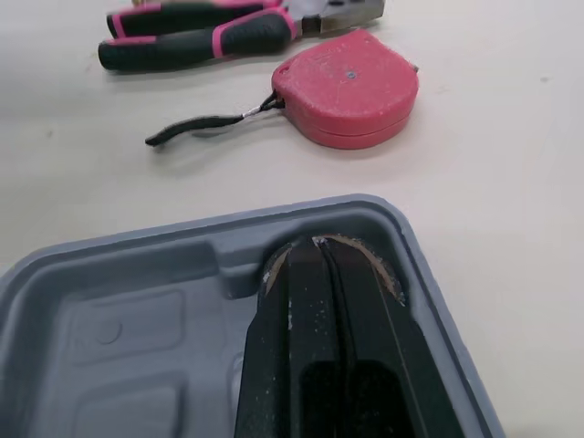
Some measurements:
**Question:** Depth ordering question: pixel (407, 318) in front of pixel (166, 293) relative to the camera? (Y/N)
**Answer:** Y

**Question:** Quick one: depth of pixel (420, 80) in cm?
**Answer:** 18.5

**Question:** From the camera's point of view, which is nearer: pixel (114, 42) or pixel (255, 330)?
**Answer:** pixel (255, 330)

